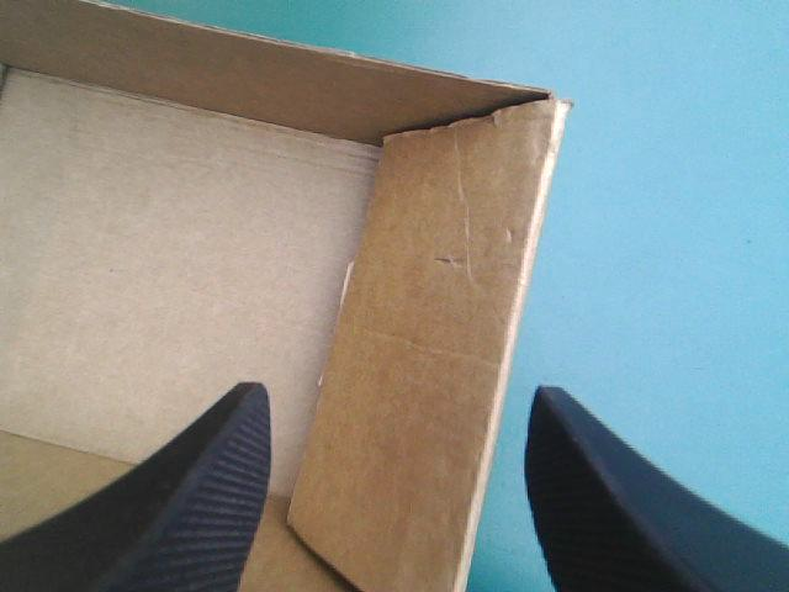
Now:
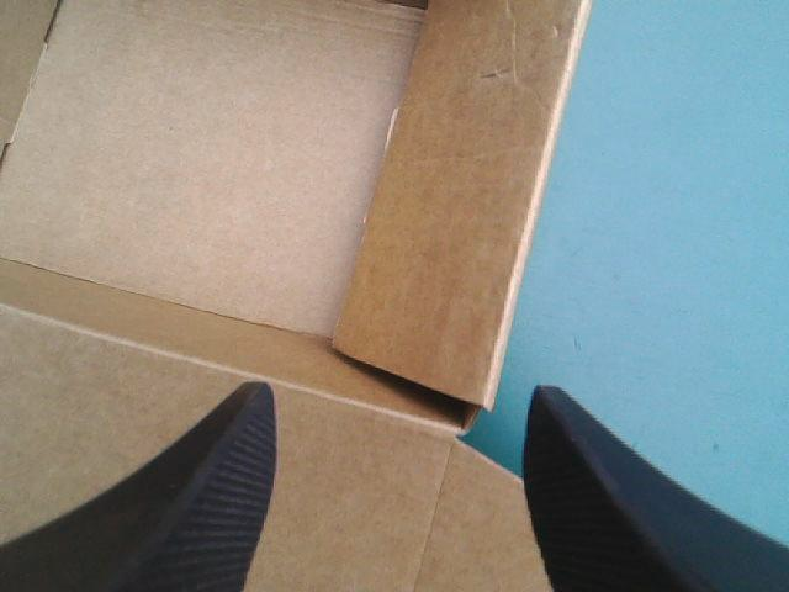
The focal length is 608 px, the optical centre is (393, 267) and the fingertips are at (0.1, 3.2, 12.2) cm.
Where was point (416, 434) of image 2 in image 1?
out of view
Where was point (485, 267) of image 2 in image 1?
[443, 487]
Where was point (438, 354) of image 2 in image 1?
[396, 575]
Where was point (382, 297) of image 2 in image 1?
[338, 484]
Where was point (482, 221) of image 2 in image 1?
[440, 431]
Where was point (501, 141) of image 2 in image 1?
[457, 342]
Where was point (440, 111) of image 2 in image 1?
[395, 282]
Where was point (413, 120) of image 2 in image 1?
[368, 282]
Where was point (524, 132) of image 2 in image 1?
[480, 341]
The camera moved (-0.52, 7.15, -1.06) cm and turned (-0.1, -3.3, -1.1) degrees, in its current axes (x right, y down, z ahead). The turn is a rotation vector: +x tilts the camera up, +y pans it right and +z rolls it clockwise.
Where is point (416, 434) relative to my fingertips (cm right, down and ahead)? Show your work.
In image 1: out of view, so can't triangulate
Depth ≈ 18.2 cm
Right of the camera = (x − centre x) × depth ÷ focal length = (416 − 393) × 18.2 ÷ 608 = 0.7 cm
Down from the camera = (y − centre y) × depth ÷ focal length = (434 − 267) × 18.2 ÷ 608 = 5.0 cm
Offset = (right, down, depth) − fingertips = (0.7, 5.0, 18.2) − (0.1, 3.2, 12.2) = (0.6, 1.8, 6.0) cm
Between the fingers? no
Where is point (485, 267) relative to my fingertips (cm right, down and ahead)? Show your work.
In image 1: (443, 487)
Lens distortion: small
Corrected for the turn = (443, 487) rotated by (0.1, 3.3, 1.1) degrees = (474, 488)
Disparity in y = 488 − 267 = 221 px
Pixels from centre = 488 − 267 = 221 px
Depth = (focal length × move down − pixels from centre × move ahead) ÷ disparity = (608 × 7.15 − 221 × (-1.06)) ÷ 221 = (4347.2 − (-234.26)) ÷ 221 = 4581.46 ÷ 221 = 20.7 cm
Right of the camera = (x − centre x) × depth ÷ focal length = (485 − 393) × 20.7 ÷ 608 = 3.1 cm
Down from the camera = (y − centre y) × depth ÷ focal length = (267 − 267) × 20.7 ÷ 608 = 0.0 cm
Offset = (right, down, depth) − fingertips = (3.1, 0.0, 20.7) − (0.1, 3.2, 12.2) = (3.0, -3.2, 8.5) cm
Between the fingers? no
